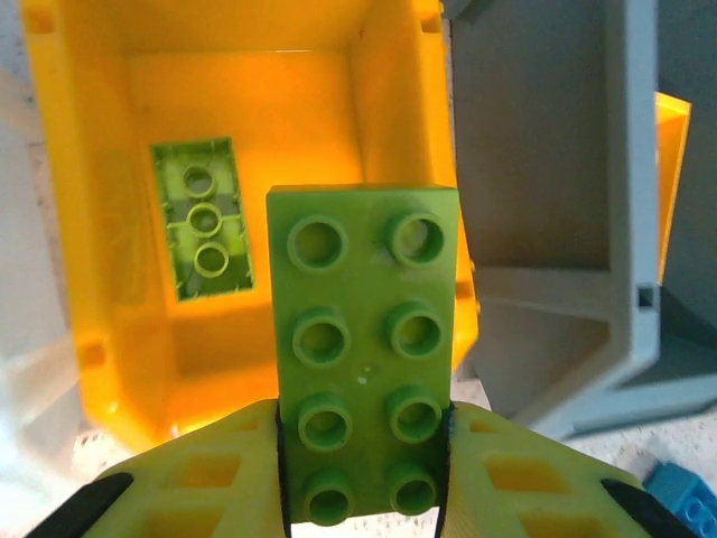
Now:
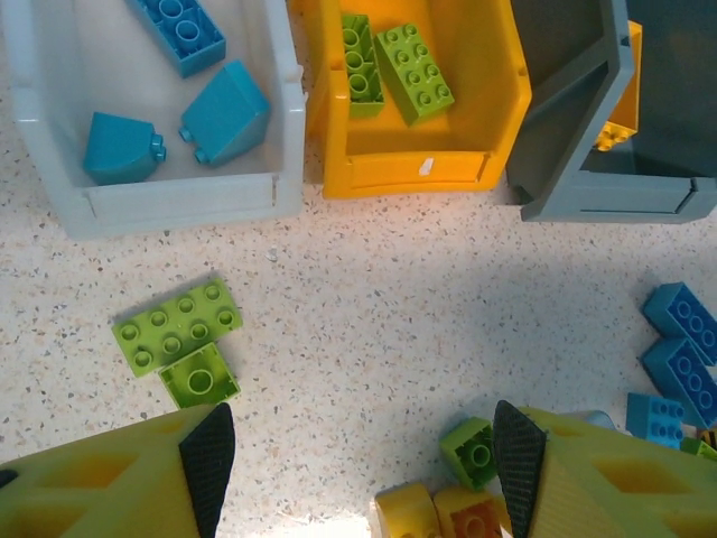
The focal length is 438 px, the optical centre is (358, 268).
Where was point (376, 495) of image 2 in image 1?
out of view
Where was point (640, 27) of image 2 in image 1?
[685, 108]
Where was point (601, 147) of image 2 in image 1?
hidden
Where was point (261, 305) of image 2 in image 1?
out of view
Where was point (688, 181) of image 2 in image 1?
out of view
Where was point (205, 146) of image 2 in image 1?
out of view
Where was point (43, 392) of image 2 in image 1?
out of view
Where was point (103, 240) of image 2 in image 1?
out of view
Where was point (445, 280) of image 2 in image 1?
hidden
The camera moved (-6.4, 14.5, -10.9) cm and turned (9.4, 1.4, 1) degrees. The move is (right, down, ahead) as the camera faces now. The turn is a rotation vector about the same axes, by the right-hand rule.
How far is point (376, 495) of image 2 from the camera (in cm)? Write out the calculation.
In image 1: out of view, so can't triangulate
Depth ≈ 27.3 cm
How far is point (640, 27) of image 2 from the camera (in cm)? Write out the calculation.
In image 1: (685, 108)
Lens distortion: small
Corrected for the turn = (685, 108) rotated by (-9.4, -1.4, -1) degrees = (653, 182)
Shift in y = 182 − 27 = 155 px
Pixels from centre = 182 − 268 = -86 px
Depth = (focal length × move down − pixels from centre × move ahead) ÷ shift = (438 × 14.5 − (-86) × (-10.9)) ÷ 155 = (6351 − 937.4) ÷ 155 = 5413.6 ÷ 155 = 34.9 cm
